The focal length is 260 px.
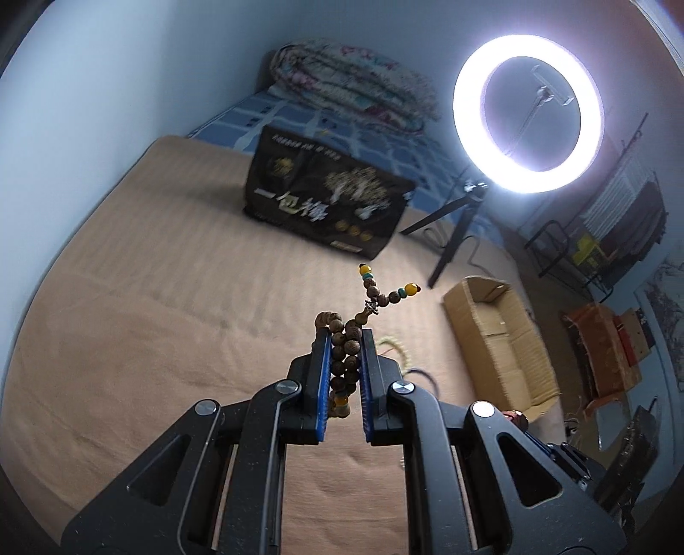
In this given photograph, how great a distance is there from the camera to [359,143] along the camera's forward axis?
81.0 centimetres

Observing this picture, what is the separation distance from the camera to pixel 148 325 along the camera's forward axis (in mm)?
229

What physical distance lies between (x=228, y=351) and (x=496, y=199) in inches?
82.35

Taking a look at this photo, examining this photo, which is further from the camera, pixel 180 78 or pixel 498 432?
pixel 180 78

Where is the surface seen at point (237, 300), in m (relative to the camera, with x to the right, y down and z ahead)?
(-0.127, 0.037, 0.296)

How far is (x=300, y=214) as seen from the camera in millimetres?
383

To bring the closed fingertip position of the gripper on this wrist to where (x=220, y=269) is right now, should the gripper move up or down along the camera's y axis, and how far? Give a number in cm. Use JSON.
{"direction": "up", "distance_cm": 3.5}

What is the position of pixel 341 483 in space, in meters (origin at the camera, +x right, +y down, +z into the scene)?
(-0.002, 0.220, 0.204)

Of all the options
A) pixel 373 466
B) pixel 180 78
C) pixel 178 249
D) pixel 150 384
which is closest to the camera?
pixel 150 384

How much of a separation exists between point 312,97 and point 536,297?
166.9 cm

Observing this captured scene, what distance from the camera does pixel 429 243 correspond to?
1.792 feet

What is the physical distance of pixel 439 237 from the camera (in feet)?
1.901

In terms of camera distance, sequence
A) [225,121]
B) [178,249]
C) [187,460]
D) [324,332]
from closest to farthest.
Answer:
1. [187,460]
2. [324,332]
3. [178,249]
4. [225,121]

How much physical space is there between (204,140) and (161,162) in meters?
0.176

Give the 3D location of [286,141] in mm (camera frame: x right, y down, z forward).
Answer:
(-77, -174, 322)

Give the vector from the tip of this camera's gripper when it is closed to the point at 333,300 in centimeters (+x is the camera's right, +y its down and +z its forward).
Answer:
(-1.2, 0.7, 22.3)

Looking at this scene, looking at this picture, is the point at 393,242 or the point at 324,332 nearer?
the point at 324,332

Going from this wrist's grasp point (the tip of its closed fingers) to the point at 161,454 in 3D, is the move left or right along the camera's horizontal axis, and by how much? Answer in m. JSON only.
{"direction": "left", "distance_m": 0.047}

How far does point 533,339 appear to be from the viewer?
39.1 centimetres

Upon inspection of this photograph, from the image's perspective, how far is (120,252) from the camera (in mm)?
257

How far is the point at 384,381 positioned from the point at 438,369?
30.4 centimetres

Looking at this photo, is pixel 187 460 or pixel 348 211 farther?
pixel 348 211

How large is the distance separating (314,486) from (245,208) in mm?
397

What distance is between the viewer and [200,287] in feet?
0.937

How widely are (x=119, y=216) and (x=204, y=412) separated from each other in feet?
1.274

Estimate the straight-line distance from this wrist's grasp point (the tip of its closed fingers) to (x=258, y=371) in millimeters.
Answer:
169

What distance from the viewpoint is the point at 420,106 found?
2.923 feet
